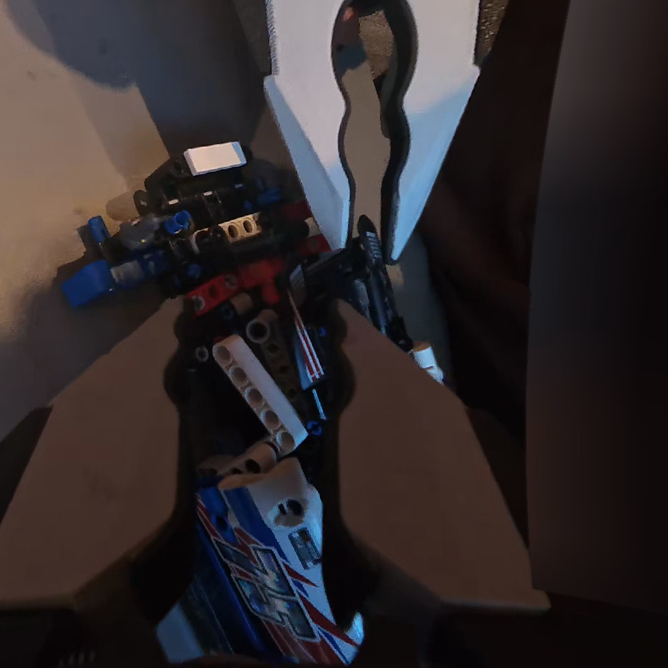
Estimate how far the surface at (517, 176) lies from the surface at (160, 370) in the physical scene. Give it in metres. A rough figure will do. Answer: 0.27 metres
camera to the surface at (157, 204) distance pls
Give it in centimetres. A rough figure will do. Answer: 16 centimetres
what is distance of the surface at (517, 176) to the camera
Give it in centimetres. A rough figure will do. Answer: 31 centimetres
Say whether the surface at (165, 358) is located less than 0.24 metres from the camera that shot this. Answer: yes
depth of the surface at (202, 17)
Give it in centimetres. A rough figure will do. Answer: 21 centimetres
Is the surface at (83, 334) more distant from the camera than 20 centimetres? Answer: no
